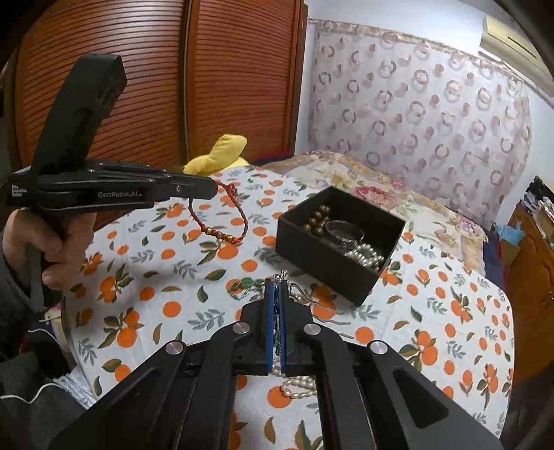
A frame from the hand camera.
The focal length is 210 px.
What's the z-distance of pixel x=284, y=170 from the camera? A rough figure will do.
Close to 1075 millimeters.
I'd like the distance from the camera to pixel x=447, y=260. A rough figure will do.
278 millimeters or so.
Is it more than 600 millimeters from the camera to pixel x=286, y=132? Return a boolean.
true
